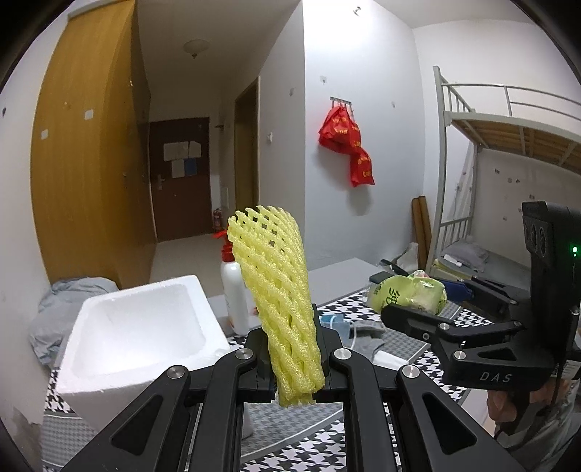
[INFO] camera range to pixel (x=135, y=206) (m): 1.90
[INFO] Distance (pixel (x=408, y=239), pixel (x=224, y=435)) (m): 2.57
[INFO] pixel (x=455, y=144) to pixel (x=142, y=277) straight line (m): 3.42
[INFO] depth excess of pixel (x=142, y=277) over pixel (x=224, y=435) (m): 1.77
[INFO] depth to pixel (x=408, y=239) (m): 2.24
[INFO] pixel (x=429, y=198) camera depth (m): 2.14
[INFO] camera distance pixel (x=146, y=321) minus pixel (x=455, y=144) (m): -1.39
